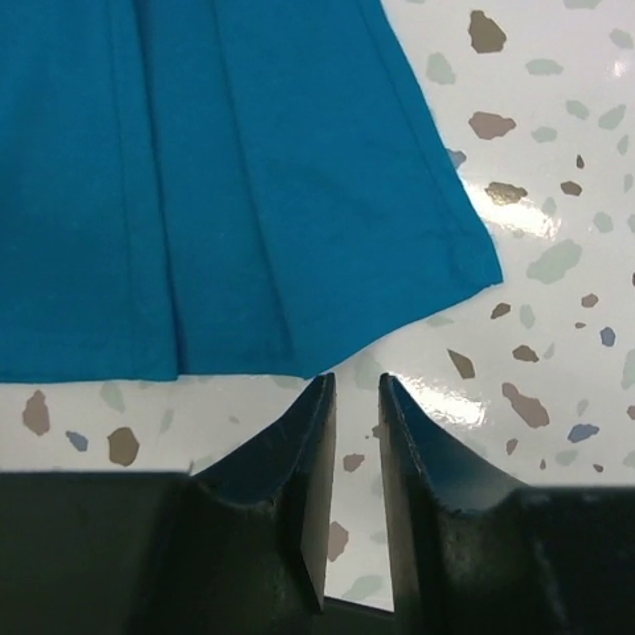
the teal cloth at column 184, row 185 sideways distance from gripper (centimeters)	7 to the left
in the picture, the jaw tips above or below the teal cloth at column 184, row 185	below
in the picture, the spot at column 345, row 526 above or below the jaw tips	below
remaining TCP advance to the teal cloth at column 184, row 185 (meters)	0.11
